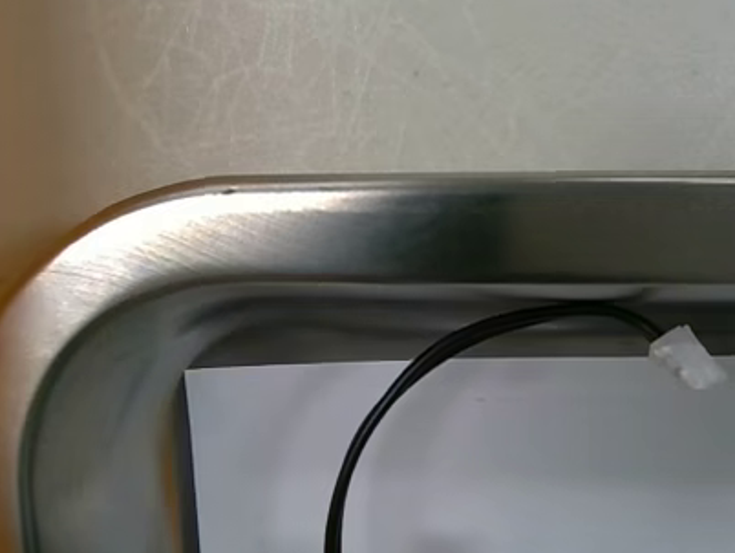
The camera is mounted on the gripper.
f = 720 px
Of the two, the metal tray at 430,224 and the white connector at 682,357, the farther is the white connector.
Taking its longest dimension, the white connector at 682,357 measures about 1.1cm.
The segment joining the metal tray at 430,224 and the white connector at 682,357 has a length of 5.4cm.
